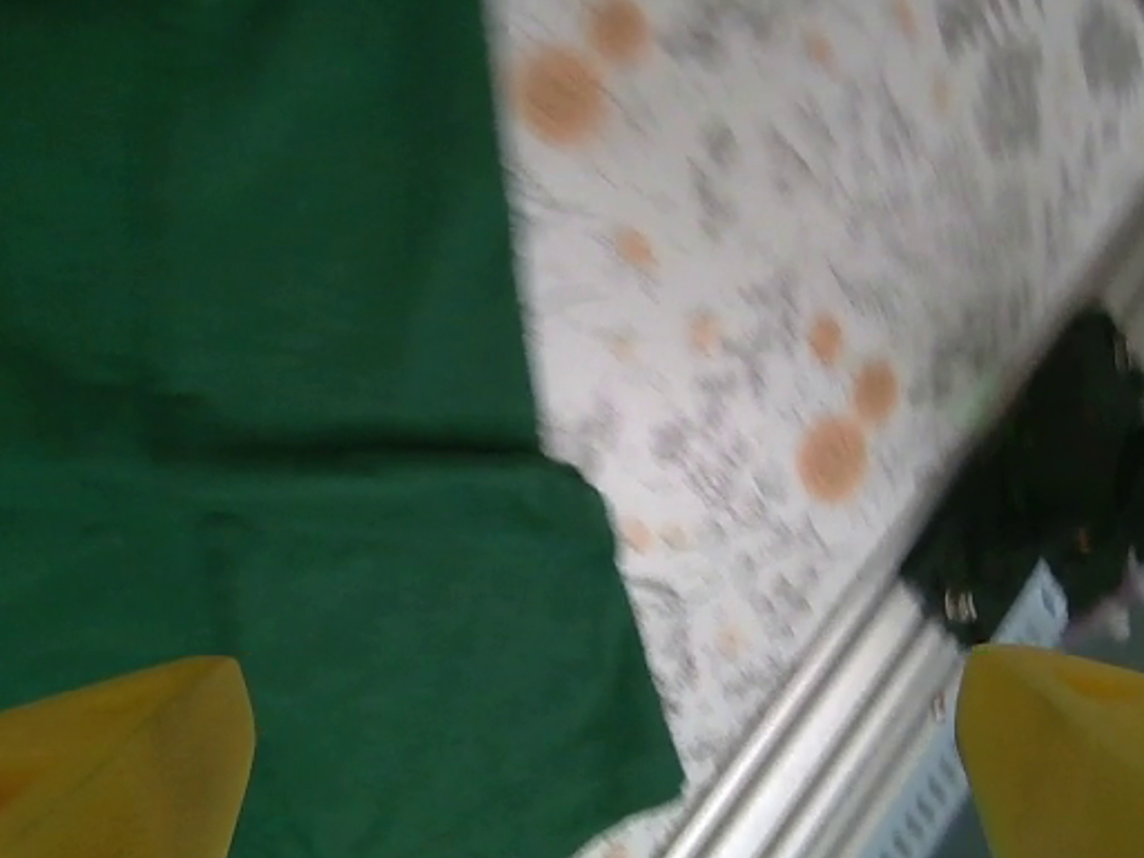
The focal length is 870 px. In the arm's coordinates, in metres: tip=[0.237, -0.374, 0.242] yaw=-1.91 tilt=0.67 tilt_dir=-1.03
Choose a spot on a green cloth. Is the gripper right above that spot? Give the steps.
Green cloth: pixel (201, 402)
Where the gripper would land: (305, 503)
Error right in the image ≈ -0.033 m
Error up in the image ≈ 0.033 m
Image right, in the arm's axes = (cos(yaw), sin(yaw)) = (cos(-1.91), sin(-1.91)) = (-0.333, -0.943)
Image up, in the arm's axes = (-sin(yaw), cos(yaw)) = (0.943, -0.333)
Move = error right × image right + error up × image up = -0.033 × (-0.333, -0.943) + 0.033 × (0.943, -0.333) = (0.042, 0.020) m
Target = tip + move = (0.237, -0.374) + (0.042, 0.020) = (0.279, -0.354) m
Length of the move = √(0.042² + 0.020²) = 0.047 m
Lined up (within 0.02 m)? 0.047 ≥ 0.02, so no
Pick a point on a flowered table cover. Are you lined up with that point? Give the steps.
Flowered table cover: pixel (839, 90)
Where the gripper would land: (305, 503)
Error right in the image ≈ 0.239 m
Error up in the image ≈ 0.177 m
Image right, in the arm's axes = (cos(yaw), sin(yaw)) = (cos(-1.91), sin(-1.91)) = (-0.333, -0.943)
Image up, in the arm's axes = (-sin(yaw), cos(yaw)) = (0.943, -0.333)
Move = error right × image right + error up × image up = 0.239 × (-0.333, -0.943) + 0.177 × (0.943, -0.333) = (0.087, -0.284) m
Target = tip + move = (0.237, -0.374) + (0.087, -0.284) = (0.324, -0.658) m
Length of the move = √(0.087² + (-0.284)²) = 0.297 m
Lined up (within 0.02 m)? 0.297 ≥ 0.02, so no
